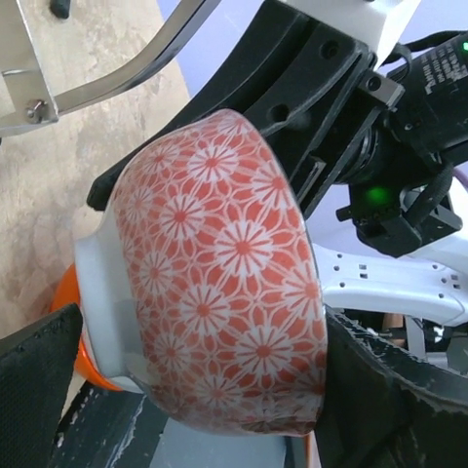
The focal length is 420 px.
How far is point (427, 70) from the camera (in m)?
0.23
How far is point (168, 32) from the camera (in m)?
0.22
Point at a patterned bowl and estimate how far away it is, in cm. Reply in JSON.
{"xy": [203, 336], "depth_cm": 10.4}
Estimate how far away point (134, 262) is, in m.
0.11
